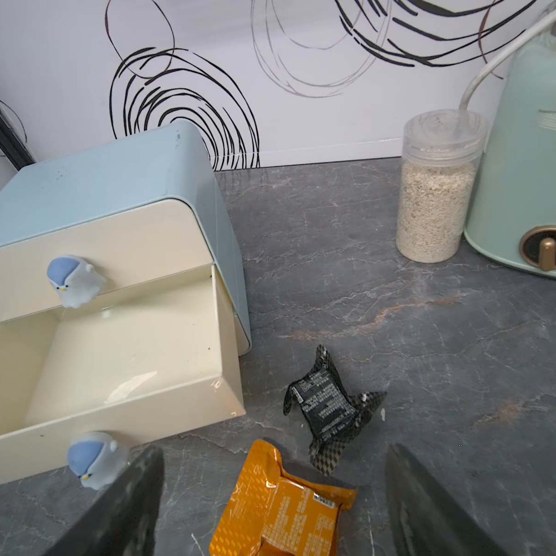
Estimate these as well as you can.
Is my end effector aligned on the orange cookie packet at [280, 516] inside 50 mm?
Nope

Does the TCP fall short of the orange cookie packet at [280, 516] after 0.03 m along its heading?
Yep

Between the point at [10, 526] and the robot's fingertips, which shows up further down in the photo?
The point at [10, 526]

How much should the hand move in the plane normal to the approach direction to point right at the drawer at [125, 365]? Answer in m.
left by 0.118; down by 0.078

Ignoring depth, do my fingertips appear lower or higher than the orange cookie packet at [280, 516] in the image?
Higher

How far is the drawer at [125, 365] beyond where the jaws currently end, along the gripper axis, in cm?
12.4

